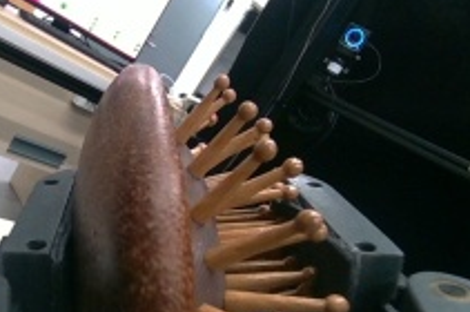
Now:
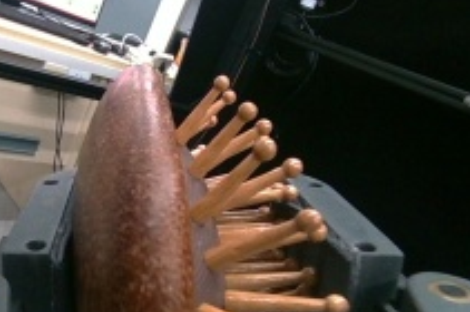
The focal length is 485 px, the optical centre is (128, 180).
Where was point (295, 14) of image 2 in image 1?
[321, 76]
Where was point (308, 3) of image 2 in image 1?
[334, 68]
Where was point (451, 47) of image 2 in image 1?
[460, 123]
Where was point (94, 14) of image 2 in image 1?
[135, 52]
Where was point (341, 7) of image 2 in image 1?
[364, 77]
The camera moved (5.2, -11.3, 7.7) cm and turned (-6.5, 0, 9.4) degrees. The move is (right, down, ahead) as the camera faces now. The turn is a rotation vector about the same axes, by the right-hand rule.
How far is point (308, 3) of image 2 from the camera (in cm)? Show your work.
Same point in image 1: (334, 68)
Lens distortion: small
Corrected for the turn = (334, 68) rotated by (6.5, 0, -9.4) degrees = (315, -25)
Disparity in y = -25 - 3 = -28 px
Pixels from centre = -25 - 180 = -205 px
Depth = (focal length × move down - pixels from centre × move ahead) / disparity = (485 × (-11.3) - (-205) × 7.7) / (-28) = (-5480.5 - (-1578.5)) / (-28) = -3902 / (-28) = 139.4 cm
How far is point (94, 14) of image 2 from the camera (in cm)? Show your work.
Same point in image 1: (135, 52)
Lens distortion: small
Corrected for the turn = (135, 52) rotated by (6.5, 0, -9.4) degrees = (109, -8)
Disparity in y = -8 - 14 = -22 px
Pixels from centre = -8 - 180 = -188 px
Depth = (focal length × move down - pixels from centre × move ahead) / disparity = (485 × (-11.3) - (-188) × 7.7) / (-22) = (-5480.5 - (-1447.6)) / (-22) = -4032.9 / (-22) = 183.3 cm
